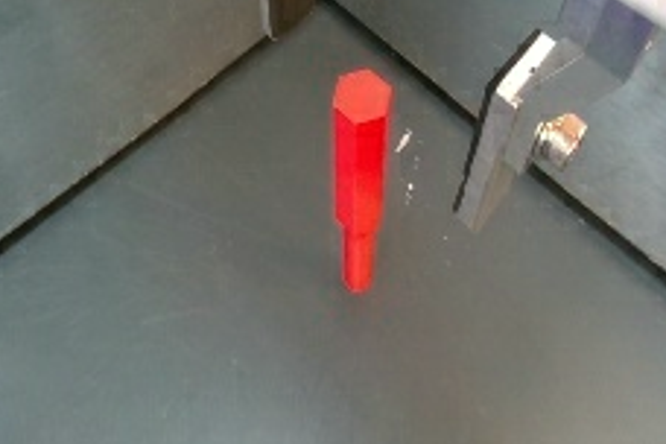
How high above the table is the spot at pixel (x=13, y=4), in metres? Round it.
0.07 m.

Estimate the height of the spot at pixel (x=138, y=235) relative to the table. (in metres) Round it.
0.00 m.

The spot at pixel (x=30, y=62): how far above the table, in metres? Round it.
0.05 m.

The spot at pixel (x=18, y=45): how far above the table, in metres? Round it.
0.06 m.

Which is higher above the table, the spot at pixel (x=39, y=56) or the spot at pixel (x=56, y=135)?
The spot at pixel (x=39, y=56).

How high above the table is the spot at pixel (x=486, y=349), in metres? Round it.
0.00 m.

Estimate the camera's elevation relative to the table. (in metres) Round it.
0.22 m.

